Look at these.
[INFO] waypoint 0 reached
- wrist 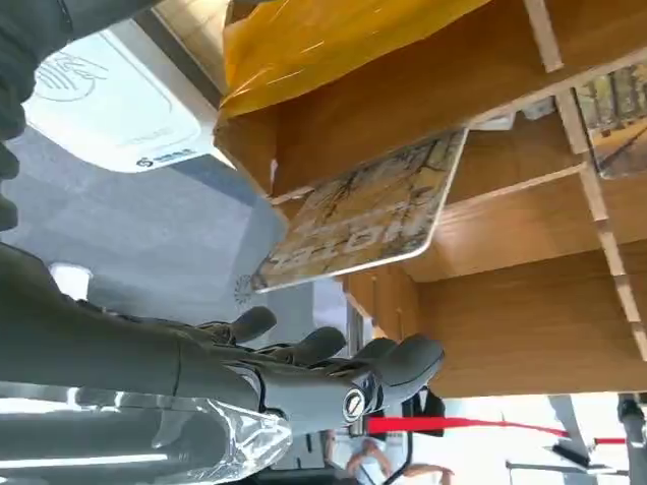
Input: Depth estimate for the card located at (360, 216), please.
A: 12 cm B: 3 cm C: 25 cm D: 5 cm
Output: A
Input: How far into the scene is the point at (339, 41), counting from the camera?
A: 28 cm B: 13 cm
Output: B
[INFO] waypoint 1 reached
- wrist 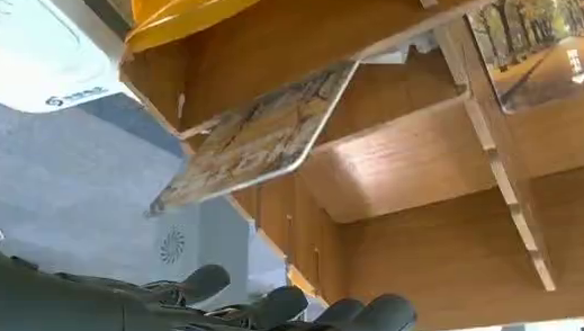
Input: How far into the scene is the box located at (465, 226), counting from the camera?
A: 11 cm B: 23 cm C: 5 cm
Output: B
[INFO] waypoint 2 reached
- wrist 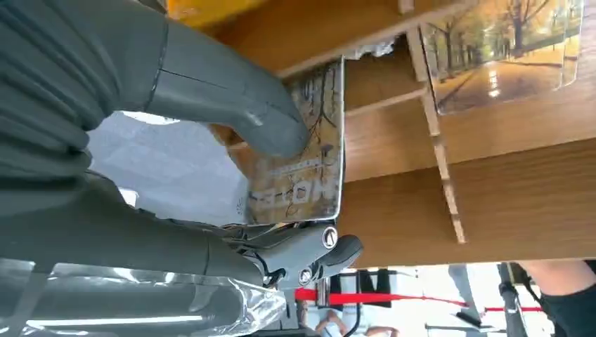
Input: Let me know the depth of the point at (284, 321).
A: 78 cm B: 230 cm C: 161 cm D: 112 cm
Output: D
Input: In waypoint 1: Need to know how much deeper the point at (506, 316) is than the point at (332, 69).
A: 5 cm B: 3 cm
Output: A
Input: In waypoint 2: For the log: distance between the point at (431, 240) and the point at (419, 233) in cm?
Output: 1 cm
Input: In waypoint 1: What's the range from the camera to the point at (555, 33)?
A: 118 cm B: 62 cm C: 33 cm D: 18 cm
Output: D
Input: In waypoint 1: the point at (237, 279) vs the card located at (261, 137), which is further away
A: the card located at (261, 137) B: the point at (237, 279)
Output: B
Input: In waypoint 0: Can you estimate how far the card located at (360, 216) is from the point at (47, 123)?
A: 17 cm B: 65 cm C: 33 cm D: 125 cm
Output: A
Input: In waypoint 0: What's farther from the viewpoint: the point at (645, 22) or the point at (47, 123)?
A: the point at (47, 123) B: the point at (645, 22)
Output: A
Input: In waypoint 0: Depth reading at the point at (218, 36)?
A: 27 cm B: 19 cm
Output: B
